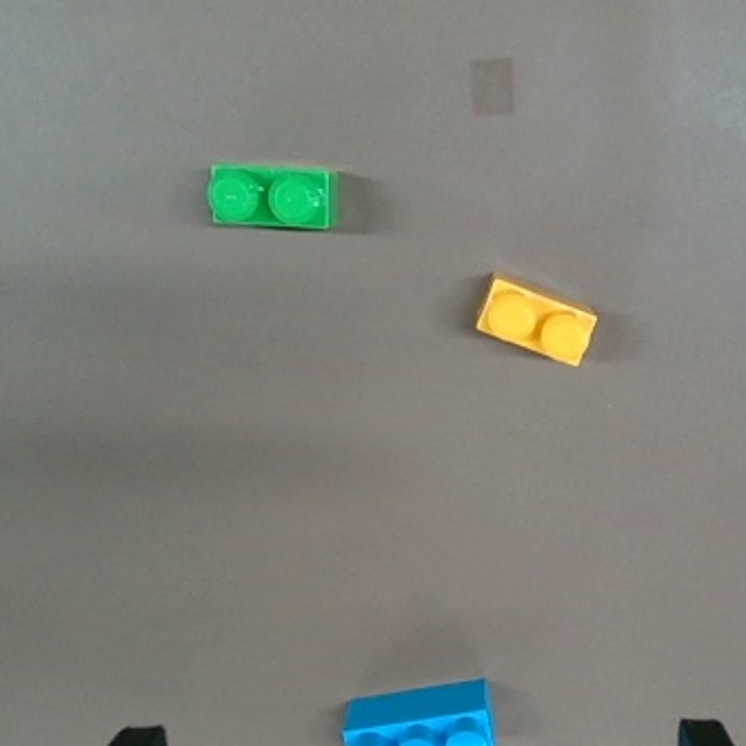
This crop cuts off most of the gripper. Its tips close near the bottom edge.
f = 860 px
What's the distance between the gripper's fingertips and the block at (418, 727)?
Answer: 411 mm, roughly.
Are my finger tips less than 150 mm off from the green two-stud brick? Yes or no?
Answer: No
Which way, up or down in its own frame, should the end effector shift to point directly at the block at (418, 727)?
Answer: Move the gripper down.
